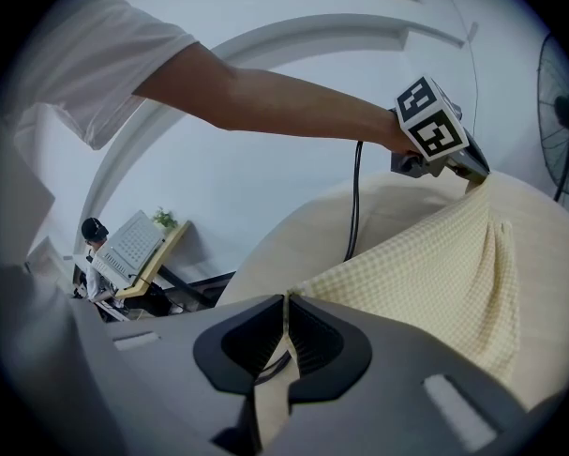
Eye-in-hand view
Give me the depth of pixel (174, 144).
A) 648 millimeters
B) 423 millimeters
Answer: A)
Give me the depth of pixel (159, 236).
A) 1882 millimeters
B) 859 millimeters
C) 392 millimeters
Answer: B)
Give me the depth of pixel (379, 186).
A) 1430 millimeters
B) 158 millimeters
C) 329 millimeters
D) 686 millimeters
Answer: C)
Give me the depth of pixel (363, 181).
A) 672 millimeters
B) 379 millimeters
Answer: B)
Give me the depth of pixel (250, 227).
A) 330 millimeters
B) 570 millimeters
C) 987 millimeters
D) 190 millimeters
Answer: C)
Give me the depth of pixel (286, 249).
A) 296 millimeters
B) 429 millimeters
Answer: A)
